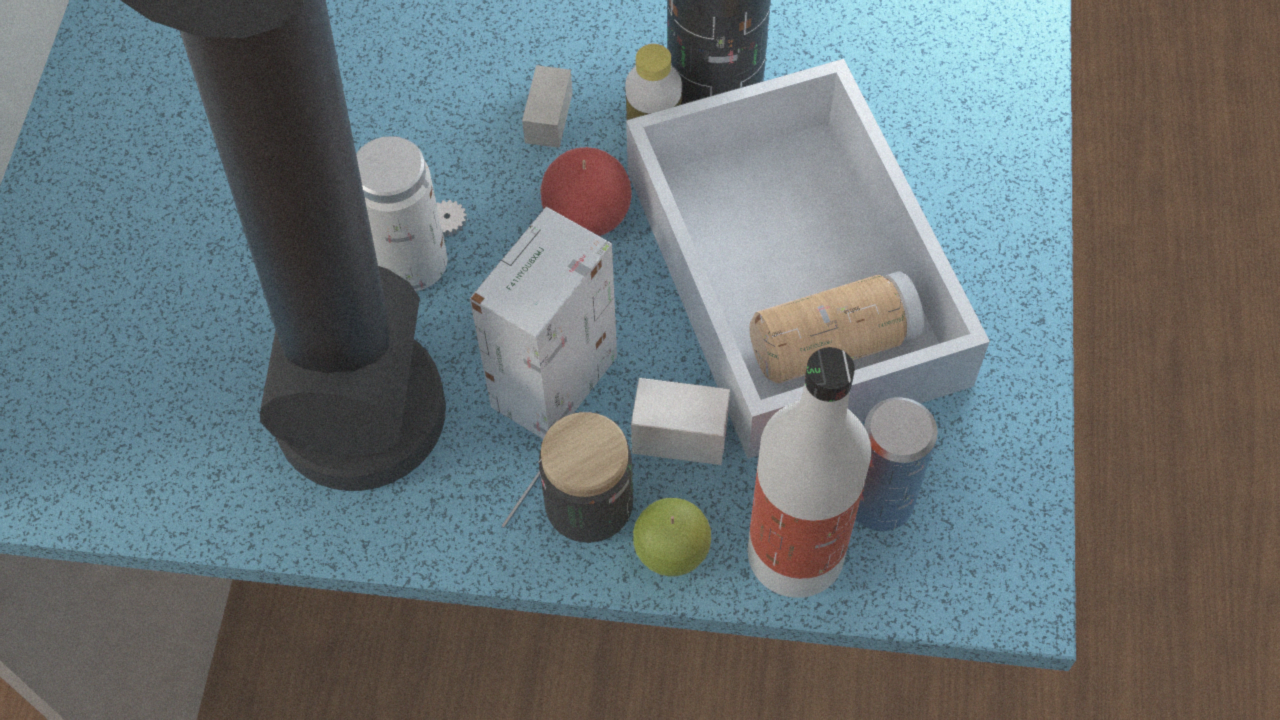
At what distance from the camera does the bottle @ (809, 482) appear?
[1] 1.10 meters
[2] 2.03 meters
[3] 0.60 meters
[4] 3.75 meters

[1]

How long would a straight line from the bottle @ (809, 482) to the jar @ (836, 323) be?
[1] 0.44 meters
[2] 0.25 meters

[2]

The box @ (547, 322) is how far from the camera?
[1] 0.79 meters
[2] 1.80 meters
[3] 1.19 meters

[3]

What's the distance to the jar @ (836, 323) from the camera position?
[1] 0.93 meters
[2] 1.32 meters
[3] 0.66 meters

[2]

